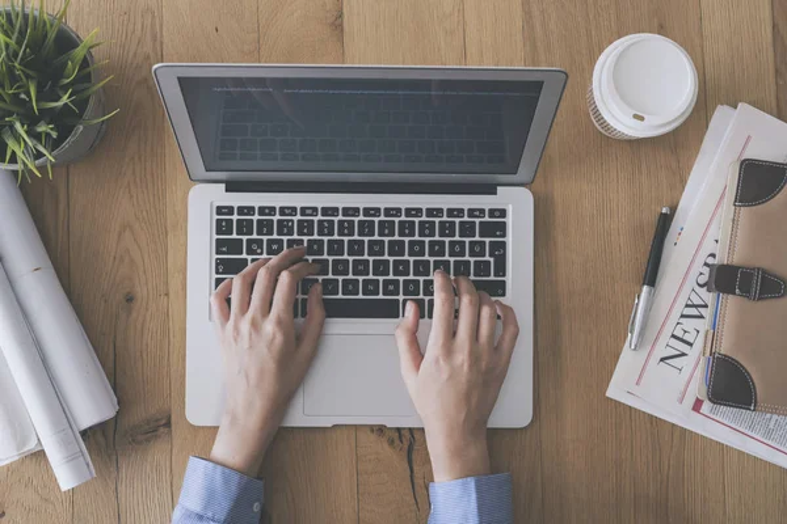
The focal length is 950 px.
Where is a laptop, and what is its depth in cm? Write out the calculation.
Position in the image: (362, 210)
Edges: (189, 198), (531, 225)
Size in pixels = √((531 - 189)² + (225 - 198)²) = 343 px
True size ≈ 31.5 cm
Distance from the camera = focal length · true size / size in pixels = 950 · 31.5 / 343 = 87.2 cm
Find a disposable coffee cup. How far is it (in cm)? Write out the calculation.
Position in the image: (642, 87)
Edges: (594, 123), (686, 53)
Size in pixels = √((686 - 594)² + (123 - 53)²) = 116 px
True size ≈ 10.4 cm
Distance from the camera = focal length · true size / size in pixels = 950 · 10.4 / 116 = 85.2 cm
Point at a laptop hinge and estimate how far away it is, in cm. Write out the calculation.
Position in the image: (361, 187)
Edges: (224, 187), (495, 190)
Size in pixels = √((495 - 224)² + (190 - 187)²) = 271 px
True size ≈ 25.1 cm
Distance from the camera = focal length · true size / size in pixels = 950 · 25.1 / 271 = 88.0 cm
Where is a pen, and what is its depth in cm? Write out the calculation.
Position in the image: (648, 282)
Edges: (631, 349), (666, 207)
Size in pixels = √((666 - 631)² + (349 - 207)²) = 146 px
True size ≈ 13.5 cm
Distance from the camera = focal length · true size / size in pixels = 950 · 13.5 / 146 = 87.8 cm
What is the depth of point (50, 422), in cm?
83.6
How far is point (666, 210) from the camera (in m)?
0.894
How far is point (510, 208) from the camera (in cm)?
88.2
